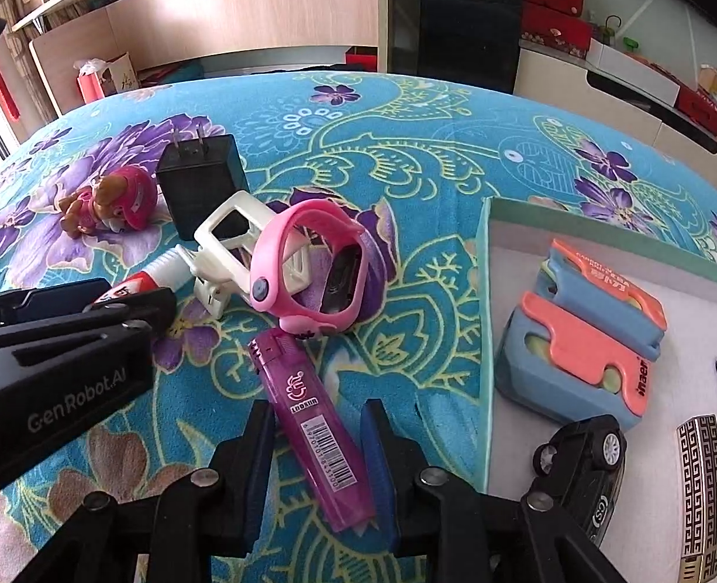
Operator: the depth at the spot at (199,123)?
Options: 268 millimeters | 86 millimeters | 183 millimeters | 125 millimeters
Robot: 268 millimeters
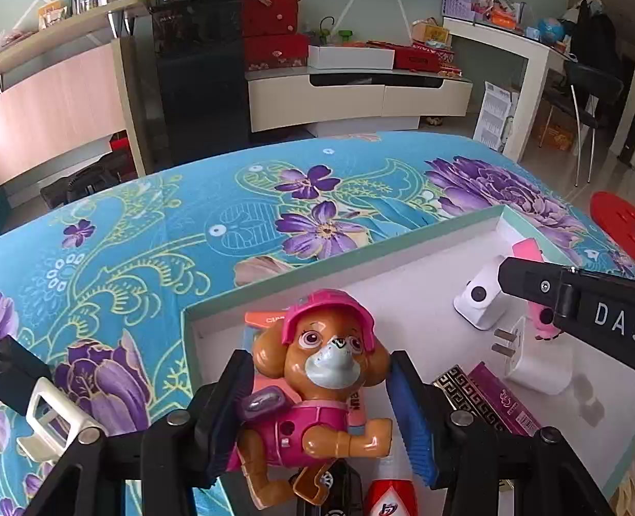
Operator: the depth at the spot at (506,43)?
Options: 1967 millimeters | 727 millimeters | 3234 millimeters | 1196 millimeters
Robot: 1196 millimeters
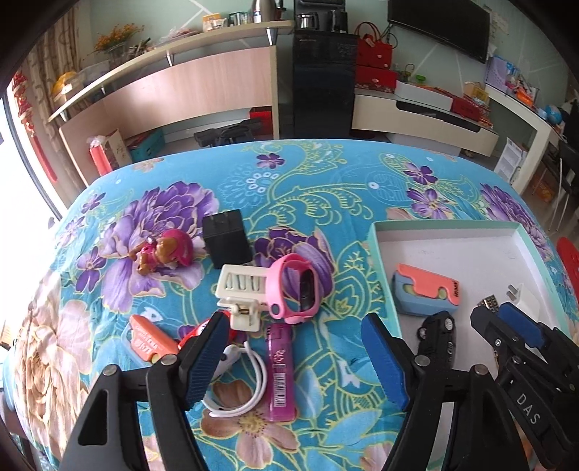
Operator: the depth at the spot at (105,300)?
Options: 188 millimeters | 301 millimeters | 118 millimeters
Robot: 188 millimeters
